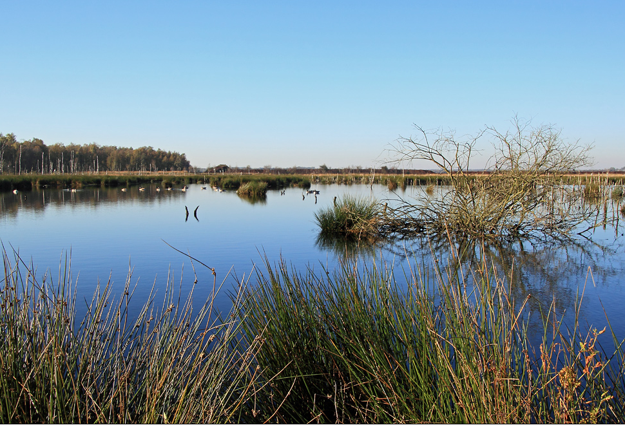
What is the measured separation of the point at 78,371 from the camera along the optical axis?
2.18 meters

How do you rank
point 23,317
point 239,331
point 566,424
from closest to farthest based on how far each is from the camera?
point 566,424
point 23,317
point 239,331

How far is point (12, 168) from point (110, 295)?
40226 mm

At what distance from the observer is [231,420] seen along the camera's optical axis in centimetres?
247

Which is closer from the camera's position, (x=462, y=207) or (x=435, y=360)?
(x=435, y=360)

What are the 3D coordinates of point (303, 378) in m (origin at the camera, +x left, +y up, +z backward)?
(0.05, -0.93, -2.74)

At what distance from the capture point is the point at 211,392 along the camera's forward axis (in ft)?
7.26

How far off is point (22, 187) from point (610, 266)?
3090 cm

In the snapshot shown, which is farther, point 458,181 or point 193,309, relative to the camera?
point 458,181

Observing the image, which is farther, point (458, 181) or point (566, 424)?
point (458, 181)

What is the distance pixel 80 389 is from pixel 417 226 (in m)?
10.3

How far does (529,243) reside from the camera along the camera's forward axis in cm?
1090

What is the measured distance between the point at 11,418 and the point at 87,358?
1.17ft

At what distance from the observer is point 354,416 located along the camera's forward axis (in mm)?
2654

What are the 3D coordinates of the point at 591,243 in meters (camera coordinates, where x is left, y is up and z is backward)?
(-6.17, -0.68, -10.83)

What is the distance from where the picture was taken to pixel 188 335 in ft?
8.02

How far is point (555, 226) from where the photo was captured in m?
11.0

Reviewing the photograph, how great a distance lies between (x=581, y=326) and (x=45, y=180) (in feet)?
111

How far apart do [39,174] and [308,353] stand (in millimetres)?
38249

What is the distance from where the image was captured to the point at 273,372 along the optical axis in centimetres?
281

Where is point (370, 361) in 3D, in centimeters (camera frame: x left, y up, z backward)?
(-30, -78, -257)

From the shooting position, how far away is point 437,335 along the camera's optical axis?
2.20m

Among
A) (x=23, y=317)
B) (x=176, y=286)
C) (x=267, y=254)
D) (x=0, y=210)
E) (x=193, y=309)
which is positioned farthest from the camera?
(x=0, y=210)
